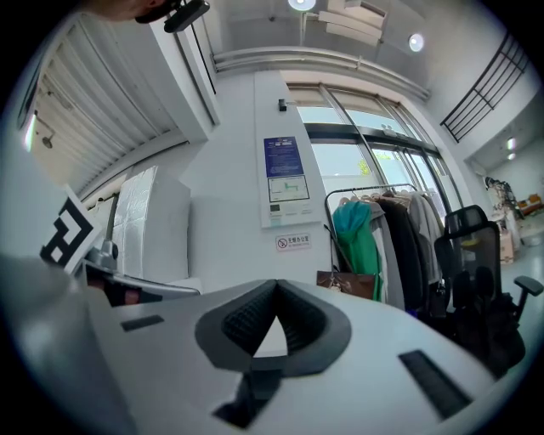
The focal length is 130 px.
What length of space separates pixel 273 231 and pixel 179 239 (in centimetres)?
64.4

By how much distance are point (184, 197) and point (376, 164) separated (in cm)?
208.9

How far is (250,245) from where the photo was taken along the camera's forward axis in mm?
872

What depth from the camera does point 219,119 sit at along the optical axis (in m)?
1.242

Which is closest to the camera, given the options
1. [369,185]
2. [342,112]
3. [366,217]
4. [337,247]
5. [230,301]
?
[230,301]

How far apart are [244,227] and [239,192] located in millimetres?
288

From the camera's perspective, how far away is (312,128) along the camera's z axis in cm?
146.8

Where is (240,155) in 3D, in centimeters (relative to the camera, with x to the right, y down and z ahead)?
(-31.6, -57.2, 109.0)

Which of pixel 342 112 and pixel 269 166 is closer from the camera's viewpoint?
pixel 269 166

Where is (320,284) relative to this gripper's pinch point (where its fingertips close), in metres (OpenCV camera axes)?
(0.297, 0.384, 0.645)

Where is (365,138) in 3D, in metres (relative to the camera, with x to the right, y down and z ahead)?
(1.327, -1.158, 1.489)

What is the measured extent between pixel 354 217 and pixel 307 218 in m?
0.316

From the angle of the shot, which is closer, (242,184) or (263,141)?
(242,184)

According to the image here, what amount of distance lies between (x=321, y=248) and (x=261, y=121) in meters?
1.410

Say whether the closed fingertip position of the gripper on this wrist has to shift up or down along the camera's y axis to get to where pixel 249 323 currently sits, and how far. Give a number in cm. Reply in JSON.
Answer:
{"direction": "down", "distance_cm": 1.7}

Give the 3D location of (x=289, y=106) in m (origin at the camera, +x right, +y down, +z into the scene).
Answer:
(0.174, -1.366, 1.287)

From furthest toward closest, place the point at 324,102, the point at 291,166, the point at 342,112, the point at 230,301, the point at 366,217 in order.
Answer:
the point at 324,102, the point at 342,112, the point at 291,166, the point at 366,217, the point at 230,301

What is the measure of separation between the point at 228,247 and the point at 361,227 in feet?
2.983

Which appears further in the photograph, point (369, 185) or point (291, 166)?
point (369, 185)

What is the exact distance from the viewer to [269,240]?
0.880 m

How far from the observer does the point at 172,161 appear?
114.4 cm

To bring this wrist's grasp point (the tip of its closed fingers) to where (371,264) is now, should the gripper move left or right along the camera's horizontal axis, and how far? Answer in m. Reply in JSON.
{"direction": "right", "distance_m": 0.567}

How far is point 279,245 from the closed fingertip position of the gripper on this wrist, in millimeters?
777

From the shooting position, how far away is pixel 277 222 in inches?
34.32

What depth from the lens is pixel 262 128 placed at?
1167 mm

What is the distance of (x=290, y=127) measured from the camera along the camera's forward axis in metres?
1.157

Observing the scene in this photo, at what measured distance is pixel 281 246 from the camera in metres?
0.867
